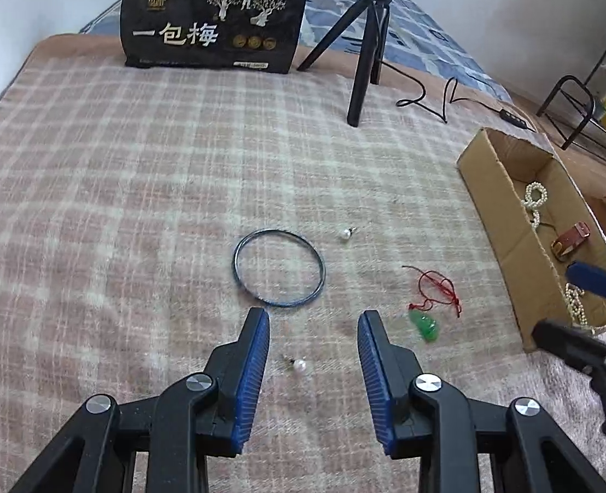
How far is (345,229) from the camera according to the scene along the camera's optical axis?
0.28 metres

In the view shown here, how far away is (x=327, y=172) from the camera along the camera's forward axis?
320 mm

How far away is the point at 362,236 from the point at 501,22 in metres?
1.88

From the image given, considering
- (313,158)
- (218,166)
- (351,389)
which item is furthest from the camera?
(313,158)

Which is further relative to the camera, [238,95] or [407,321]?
[238,95]

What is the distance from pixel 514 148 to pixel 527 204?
0.08 meters

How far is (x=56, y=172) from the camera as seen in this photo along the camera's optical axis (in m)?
0.24

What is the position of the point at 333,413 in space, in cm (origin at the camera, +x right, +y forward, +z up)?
(1.9, 20.1, -10.9)

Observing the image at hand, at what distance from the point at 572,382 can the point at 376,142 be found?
1.157ft

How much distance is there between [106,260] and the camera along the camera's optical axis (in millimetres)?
215

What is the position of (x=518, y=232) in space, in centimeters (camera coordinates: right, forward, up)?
(20.6, 27.6, 1.2)

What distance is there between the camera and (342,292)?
0.825 ft

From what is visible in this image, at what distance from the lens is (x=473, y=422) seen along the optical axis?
0.06 metres

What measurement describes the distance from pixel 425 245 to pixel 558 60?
221.5 centimetres

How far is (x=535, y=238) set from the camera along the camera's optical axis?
252 mm

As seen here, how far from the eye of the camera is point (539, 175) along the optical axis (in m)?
0.40

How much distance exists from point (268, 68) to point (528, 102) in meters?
2.08

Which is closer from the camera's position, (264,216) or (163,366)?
(163,366)

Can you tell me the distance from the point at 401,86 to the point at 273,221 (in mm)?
360

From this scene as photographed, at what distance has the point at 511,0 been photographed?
3.855 feet

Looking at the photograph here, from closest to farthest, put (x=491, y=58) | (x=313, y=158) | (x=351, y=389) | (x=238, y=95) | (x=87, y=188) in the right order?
(x=351, y=389)
(x=87, y=188)
(x=313, y=158)
(x=238, y=95)
(x=491, y=58)

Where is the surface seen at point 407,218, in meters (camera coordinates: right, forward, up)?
(0.101, 0.315, 0.027)

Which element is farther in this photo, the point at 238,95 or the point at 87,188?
the point at 238,95
